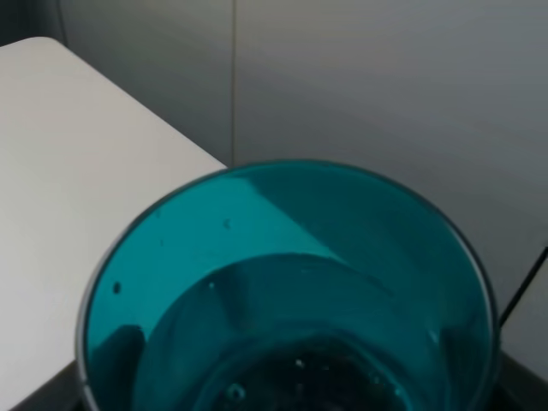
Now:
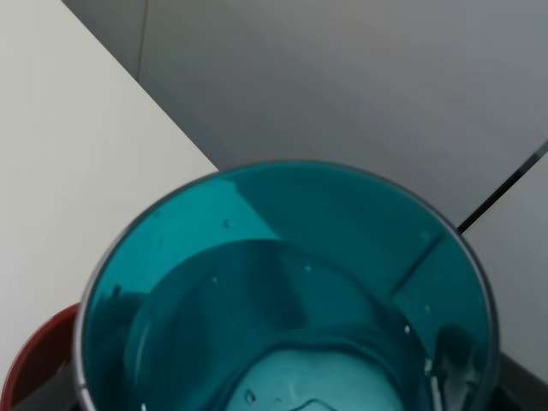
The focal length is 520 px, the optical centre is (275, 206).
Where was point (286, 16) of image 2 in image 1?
[353, 94]
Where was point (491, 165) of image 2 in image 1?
out of view
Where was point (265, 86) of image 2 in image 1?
[346, 154]
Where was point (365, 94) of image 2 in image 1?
[435, 143]
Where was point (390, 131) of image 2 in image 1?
[464, 169]
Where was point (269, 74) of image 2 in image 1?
[347, 143]
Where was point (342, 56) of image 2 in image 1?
[408, 115]
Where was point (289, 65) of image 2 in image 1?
[364, 132]
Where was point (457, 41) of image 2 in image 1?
[504, 84]
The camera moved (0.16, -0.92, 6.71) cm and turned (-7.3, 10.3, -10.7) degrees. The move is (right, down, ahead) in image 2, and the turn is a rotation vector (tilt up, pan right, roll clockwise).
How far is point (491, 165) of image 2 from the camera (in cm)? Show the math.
Same point in image 1: out of view, so can't triangulate
Estimated depth ≈ 35.1 cm
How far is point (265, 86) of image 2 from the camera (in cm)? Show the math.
Same point in image 1: (346, 154)
Lens distortion: small
Corrected for the turn = (346, 154) rotated by (7.3, -10.3, 10.7) degrees = (268, 93)
Shift in y = 93 - 86 = 7 px, too small to triangulate
Estimated depth ≈ 47.2 cm
